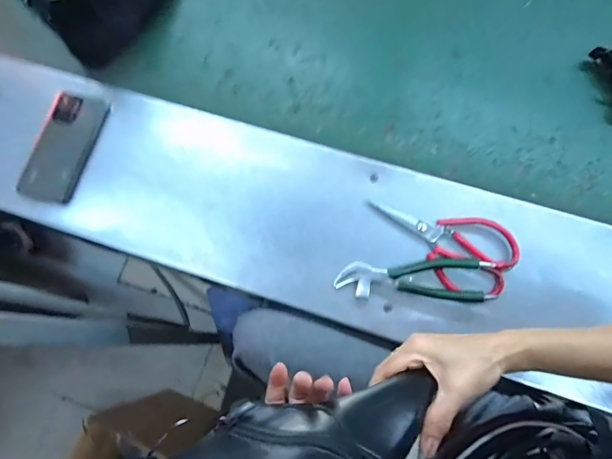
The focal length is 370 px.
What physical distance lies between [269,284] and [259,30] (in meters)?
0.439

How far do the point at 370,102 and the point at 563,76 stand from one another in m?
0.313

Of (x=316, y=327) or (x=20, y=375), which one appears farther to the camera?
(x=20, y=375)

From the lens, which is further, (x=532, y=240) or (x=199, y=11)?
(x=199, y=11)

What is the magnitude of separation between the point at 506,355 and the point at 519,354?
0.012m

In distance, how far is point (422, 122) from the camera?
57.2 cm

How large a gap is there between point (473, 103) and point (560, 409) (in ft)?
1.412

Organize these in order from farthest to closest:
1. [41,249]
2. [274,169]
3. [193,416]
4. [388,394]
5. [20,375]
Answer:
[20,375], [41,249], [193,416], [274,169], [388,394]

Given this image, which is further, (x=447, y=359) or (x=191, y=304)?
(x=191, y=304)

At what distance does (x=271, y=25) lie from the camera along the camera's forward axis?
2.123ft

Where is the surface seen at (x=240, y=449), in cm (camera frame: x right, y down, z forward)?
(-5.0, 17.0, 28.6)

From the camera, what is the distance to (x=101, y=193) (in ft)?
1.829

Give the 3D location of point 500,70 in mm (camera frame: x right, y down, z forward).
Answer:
(306, -249, 579)

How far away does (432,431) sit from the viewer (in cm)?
29.5

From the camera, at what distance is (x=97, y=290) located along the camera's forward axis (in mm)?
1330

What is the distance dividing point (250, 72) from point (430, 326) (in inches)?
19.31

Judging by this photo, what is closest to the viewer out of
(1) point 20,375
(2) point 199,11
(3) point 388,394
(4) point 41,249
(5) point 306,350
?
(3) point 388,394

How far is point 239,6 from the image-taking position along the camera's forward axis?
2.179ft

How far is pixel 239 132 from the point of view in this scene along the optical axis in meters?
0.553

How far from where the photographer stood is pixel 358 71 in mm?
609

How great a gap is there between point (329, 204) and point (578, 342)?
32.6 cm

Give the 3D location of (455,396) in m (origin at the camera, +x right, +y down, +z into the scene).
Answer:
(0.127, 0.141, 0.303)

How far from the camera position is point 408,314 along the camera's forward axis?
47.4 cm
